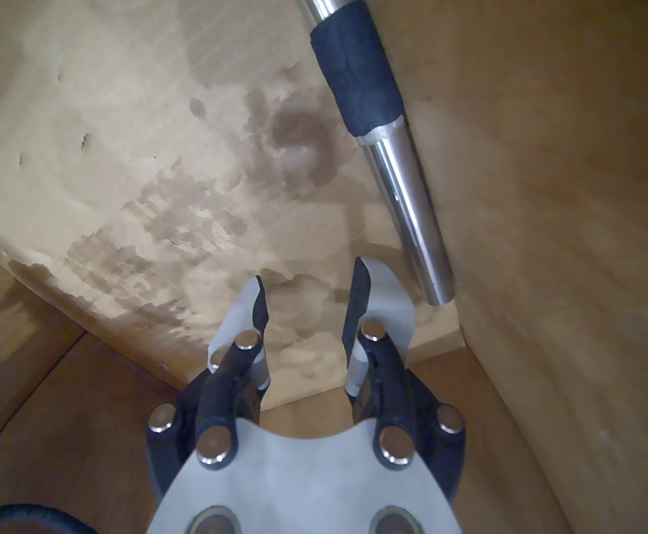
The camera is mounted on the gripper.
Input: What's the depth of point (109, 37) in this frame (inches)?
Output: Close to 3.0in.
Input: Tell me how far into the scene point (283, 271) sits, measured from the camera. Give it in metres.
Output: That's 0.139m.
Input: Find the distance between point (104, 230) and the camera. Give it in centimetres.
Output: Its depth is about 11.7cm.
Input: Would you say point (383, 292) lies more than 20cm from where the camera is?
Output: no
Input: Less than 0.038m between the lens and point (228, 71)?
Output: no
